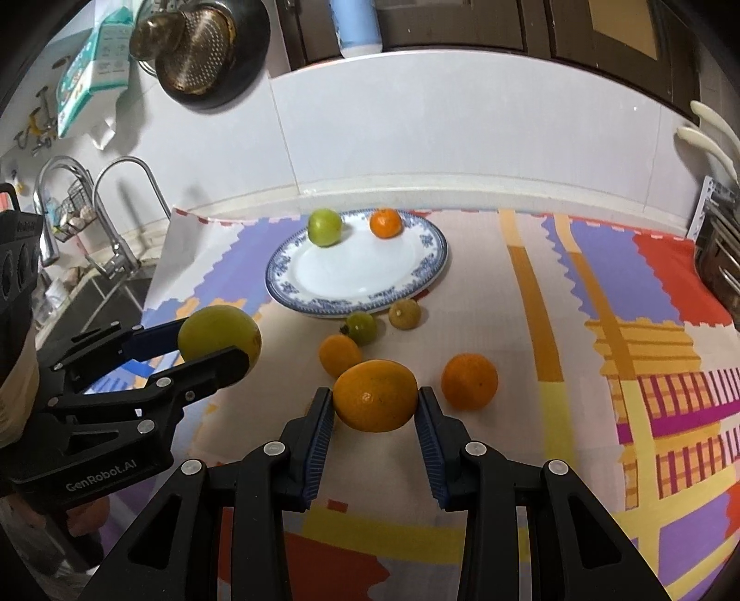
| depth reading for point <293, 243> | 14.7 in |
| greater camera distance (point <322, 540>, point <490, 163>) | Point <490, 163> |
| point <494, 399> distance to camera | 7.7 in |
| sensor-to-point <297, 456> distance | 2.9 in |
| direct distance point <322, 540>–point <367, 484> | 2.0 in |
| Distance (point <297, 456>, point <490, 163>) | 16.0 in |
